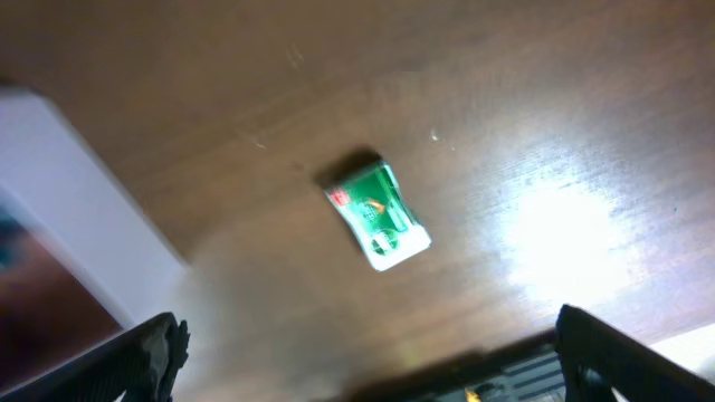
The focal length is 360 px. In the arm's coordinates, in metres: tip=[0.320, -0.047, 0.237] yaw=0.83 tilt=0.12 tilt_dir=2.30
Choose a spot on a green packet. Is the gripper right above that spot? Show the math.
Green packet: at (365, 197)
Going straight down, the gripper lands at: (352, 158)
Offset right in the picture ≈ 0.012 m
Offset up in the picture ≈ -0.027 m
Picture right, in the arm's axes = (cos(yaw), sin(yaw)) = (cos(0.83), sin(0.83)) = (0.675, 0.738)
Picture up, in the arm's axes = (-sin(yaw), cos(yaw)) = (-0.738, 0.675)
Move = offset right × picture right + offset up × picture up = 0.012 × (0.675, 0.738) + (-0.027) × (-0.738, 0.675) = (0.028, -0.009) m
New position = tip + move = (0.320, -0.047) + (0.028, -0.009) = (0.348, -0.056) m
Length of the move = √(0.028² + (-0.009)²) = 0.029 m
Lined up (within 0.02 m)? 0.029 ≥ 0.02, so no
